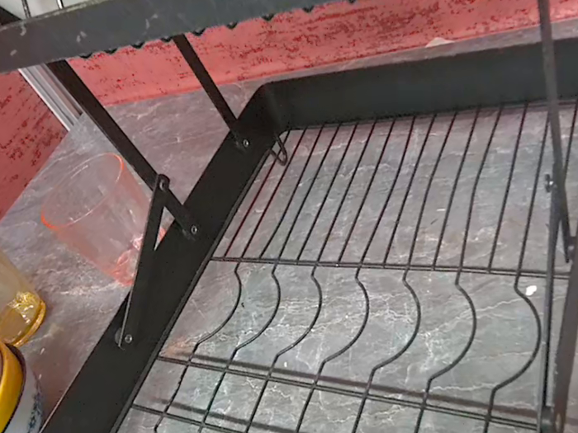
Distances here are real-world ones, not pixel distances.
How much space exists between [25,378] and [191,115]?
373mm

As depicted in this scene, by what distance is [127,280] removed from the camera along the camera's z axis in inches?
20.60

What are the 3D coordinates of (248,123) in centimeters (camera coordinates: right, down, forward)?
(-3.4, -7.4, 50.1)

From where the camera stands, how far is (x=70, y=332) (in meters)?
0.520

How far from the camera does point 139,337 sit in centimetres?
39.9

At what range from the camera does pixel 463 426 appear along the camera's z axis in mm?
299

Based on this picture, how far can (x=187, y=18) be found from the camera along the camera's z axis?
0.204 m

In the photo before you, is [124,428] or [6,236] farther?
[6,236]

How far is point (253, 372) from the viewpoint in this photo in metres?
0.368

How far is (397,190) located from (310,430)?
0.593 feet

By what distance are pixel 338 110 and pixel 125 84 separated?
0.443m

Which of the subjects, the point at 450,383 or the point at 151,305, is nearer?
the point at 450,383

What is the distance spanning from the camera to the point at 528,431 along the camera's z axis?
0.931 ft

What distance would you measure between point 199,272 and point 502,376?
0.242m

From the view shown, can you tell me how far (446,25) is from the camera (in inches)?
23.03

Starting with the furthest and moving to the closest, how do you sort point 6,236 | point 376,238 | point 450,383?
point 6,236, point 376,238, point 450,383

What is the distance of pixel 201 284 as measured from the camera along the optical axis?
442 mm

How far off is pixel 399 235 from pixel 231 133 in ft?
0.576

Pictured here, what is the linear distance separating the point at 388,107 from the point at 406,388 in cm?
23.1

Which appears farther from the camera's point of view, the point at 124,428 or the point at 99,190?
the point at 99,190

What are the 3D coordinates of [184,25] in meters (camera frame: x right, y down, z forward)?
(-0.037, -0.062, 0.207)

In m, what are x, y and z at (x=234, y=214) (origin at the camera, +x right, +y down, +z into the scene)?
(-0.046, 0.001, 0.485)

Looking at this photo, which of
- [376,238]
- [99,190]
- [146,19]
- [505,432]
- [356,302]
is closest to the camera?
[146,19]
